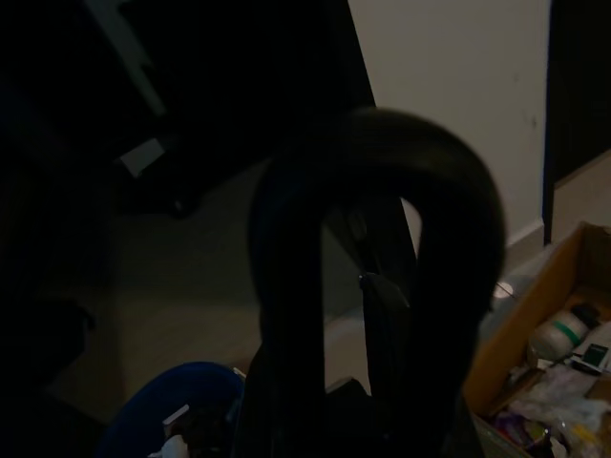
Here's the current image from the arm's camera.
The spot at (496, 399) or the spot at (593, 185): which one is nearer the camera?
The spot at (496, 399).
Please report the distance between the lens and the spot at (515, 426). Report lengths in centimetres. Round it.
51 cm.
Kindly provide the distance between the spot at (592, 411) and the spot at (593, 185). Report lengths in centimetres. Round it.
58 cm.
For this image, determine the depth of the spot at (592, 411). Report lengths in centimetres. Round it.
50 cm.
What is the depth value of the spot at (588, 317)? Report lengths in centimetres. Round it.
59 cm.
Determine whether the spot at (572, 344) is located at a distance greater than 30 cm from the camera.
Yes.
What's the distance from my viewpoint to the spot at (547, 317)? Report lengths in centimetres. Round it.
63 cm.
